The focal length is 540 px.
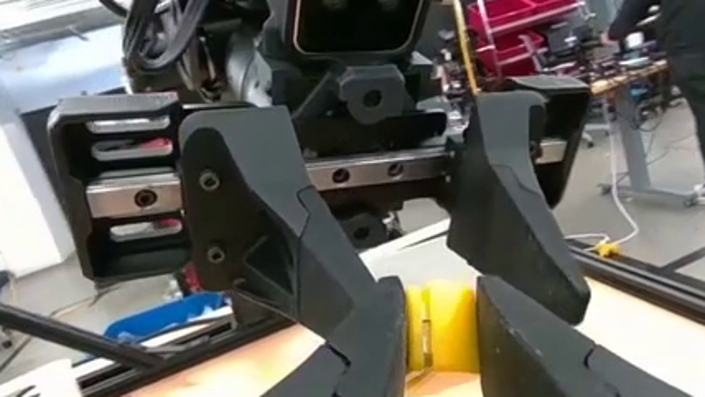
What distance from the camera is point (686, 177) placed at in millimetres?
2916

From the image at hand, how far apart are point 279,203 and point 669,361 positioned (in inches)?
15.59

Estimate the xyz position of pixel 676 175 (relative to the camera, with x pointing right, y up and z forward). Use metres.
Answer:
(1.895, 0.135, 2.990)

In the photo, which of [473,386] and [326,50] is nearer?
[326,50]

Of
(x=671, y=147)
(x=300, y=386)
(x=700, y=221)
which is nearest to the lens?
(x=300, y=386)

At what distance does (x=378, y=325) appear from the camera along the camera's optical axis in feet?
0.265

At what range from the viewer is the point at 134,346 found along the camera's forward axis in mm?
687

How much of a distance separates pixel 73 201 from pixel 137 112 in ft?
0.103

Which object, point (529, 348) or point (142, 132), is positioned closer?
point (529, 348)

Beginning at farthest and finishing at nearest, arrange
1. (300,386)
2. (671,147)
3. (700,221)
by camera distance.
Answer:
(671,147)
(700,221)
(300,386)

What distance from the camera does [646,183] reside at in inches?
116.48

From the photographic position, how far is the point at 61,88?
16.134 feet

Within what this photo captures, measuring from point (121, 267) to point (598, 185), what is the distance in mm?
3604

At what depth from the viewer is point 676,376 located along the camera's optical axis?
0.382m

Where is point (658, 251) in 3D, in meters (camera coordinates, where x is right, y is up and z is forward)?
(1.376, -0.237, 2.302)

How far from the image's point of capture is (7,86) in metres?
4.796

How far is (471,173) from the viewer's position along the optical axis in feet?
0.571

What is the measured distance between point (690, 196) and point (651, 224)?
0.302 meters

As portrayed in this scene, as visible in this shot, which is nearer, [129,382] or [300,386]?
[300,386]

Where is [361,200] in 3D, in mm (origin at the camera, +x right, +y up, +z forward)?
(4, -1, 192)

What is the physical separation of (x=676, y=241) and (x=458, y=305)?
2.667 m

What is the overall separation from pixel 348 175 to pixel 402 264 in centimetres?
44.3

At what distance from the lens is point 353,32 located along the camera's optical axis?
18.2 cm
